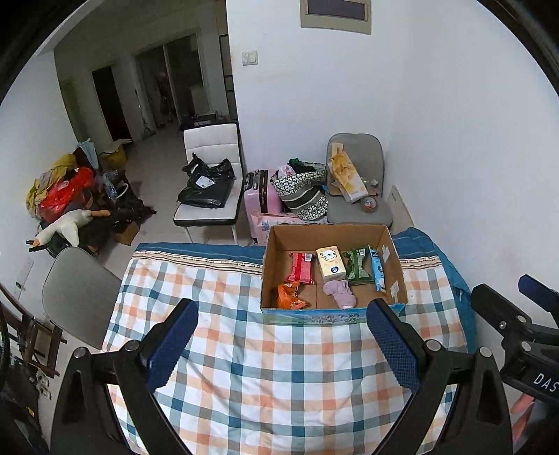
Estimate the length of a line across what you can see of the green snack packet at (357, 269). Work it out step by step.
True size ≈ 9.9 cm
Edges: (355, 248), (360, 284)
Apparent size = √((360 - 355)² + (284 - 248)²) = 36 px
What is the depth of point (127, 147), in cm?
332.9
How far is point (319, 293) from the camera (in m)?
0.555
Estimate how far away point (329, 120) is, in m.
1.138
